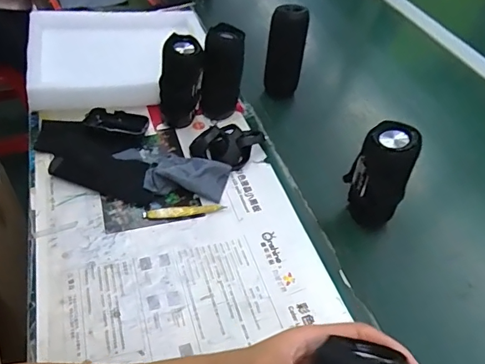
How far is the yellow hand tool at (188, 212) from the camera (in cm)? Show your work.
Edges: (143, 214), (223, 208)
Real span across the line of sight ≈ 11.8 cm
Span in pixels = sqrt((223 - 143)^2 + (214 - 208)^2) = 80 px
Focal length ≈ 430 px
Distance = focal length * real span / span in pixels = 430 * 11.8 / 80 = 63.4 cm
